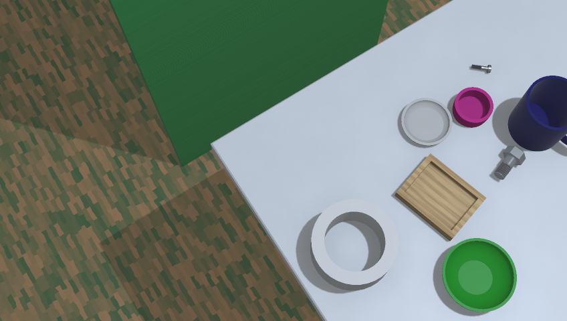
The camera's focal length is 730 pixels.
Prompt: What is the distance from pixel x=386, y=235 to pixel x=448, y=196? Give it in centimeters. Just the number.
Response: 11.6

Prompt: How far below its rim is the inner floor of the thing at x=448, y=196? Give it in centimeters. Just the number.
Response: 0.8

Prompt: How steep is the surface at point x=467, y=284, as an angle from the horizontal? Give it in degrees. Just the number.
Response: 0

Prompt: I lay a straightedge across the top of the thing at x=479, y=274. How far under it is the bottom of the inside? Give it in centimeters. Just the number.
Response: 2.2

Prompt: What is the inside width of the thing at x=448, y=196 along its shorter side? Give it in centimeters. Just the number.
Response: 5.8

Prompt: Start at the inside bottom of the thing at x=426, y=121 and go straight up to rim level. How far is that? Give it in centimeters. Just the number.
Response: 0.9

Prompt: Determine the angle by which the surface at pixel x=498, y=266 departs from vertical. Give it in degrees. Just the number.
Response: 56

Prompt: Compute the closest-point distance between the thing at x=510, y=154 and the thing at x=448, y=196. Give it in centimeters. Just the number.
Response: 3.6

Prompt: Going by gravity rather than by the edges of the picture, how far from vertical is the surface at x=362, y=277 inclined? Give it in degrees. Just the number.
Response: 90

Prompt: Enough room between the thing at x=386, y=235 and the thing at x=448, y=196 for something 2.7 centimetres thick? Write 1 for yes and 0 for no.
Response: 1

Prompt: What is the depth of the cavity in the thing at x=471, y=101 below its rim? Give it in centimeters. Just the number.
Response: 1.9

